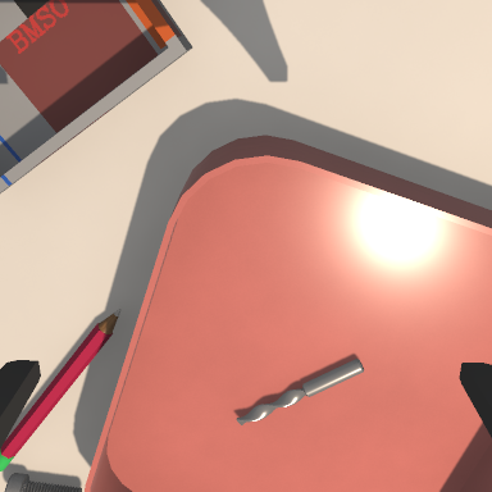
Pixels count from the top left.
> Going 6.1 cm along the direction the fingers point: short of the tray seen at (x=31, y=78) still? (Y/N)
Y
> To grab the pencil, do I steer left or right? Answer in a sentence.
Relative to my fingers, the pencil is on my left.
> Which horizontal and vertical shift centers the end effector on the drill bit? Answer in a sentence.
The planar move that aligns the end effector with the drill bit is 2.6 cm right and 9.1 cm down.
> Would you say the tray seen at (x=320, y=305) is less than 26 cm from the gripper's fingertips? (Y/N)
Y
> With respect to the gripper, is the bolt located on the left or on the right? Answer in a sentence.
Relative to the gripper, the bolt is on the left.
> Align with the tray seen at (x=31, y=78): left or right? Answer in a sentence.
In the photo, the tray seen at (x=31, y=78) is found to the left of the gripper.
> How far is the fingertip position from point (x=365, y=103)? Answer in a sentence.
The distance separating point (x=365, y=103) from the fingertips is 14.0 cm.
